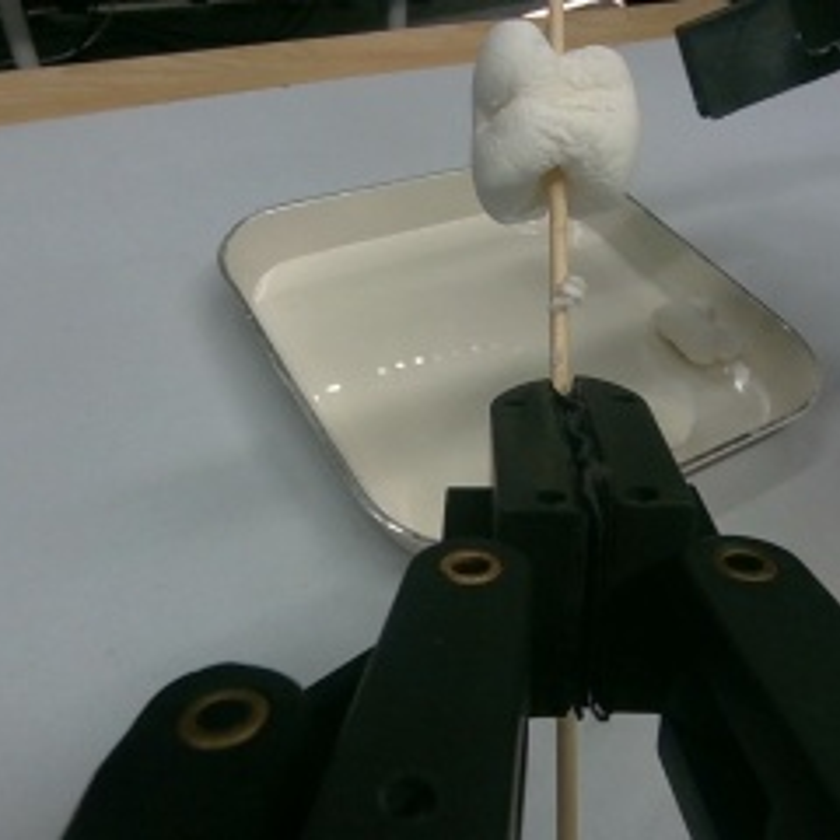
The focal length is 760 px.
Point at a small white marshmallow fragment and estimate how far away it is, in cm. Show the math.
Position in the image: (687, 323)
Endpoints: (669, 305), (726, 362)
Apparent span = √((726 − 669)² + (362 − 305)²) = 81 px
Actual span ≈ 2.9 cm
Depth = focal length × actual span / apparent span = 760 × 2.9 / 81 = 27.2 cm
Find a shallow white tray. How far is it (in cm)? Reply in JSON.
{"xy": [390, 285], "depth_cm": 26.1}
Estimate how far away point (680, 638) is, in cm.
7.4
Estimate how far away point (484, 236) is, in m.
0.288
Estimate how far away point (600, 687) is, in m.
0.083
